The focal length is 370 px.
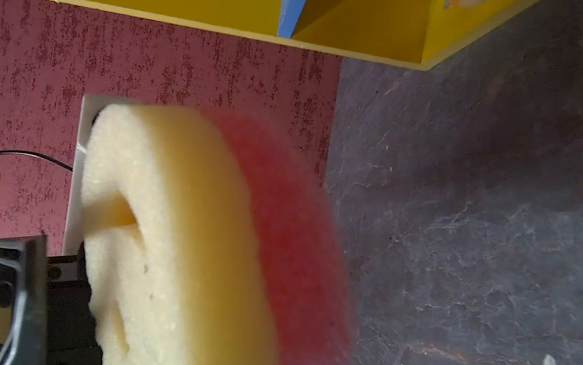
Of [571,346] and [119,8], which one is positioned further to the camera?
[119,8]

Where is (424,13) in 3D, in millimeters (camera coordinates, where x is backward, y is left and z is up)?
(-354, -114, 138)

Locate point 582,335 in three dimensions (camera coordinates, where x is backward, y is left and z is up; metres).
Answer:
(-0.182, -0.131, -0.066)

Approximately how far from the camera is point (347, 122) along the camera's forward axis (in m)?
0.582

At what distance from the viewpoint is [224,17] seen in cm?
32.2

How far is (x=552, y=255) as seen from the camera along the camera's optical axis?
0.673 feet

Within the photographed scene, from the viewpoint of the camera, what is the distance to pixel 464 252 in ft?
0.880

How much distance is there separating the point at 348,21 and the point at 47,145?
22.56 inches

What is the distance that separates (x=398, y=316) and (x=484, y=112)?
0.172 m

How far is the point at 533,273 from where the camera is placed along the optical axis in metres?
0.213

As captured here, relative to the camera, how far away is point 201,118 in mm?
78

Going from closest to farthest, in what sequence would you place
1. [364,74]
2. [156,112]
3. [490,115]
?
[156,112] < [490,115] < [364,74]

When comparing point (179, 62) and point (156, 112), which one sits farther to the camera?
point (179, 62)

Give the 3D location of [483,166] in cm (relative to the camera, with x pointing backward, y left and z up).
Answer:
(-26.9, -12.7, 0.9)

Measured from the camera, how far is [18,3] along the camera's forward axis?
62.6 cm

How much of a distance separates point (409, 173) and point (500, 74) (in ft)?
0.378

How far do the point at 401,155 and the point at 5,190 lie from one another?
2.186 ft

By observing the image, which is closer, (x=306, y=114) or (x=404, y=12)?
(x=404, y=12)

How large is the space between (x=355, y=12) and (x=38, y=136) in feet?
1.935

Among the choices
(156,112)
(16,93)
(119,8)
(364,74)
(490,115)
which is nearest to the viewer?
(156,112)

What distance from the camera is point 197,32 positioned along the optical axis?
688mm

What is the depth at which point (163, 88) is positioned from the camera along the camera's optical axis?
2.201 feet

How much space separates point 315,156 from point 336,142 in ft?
0.339
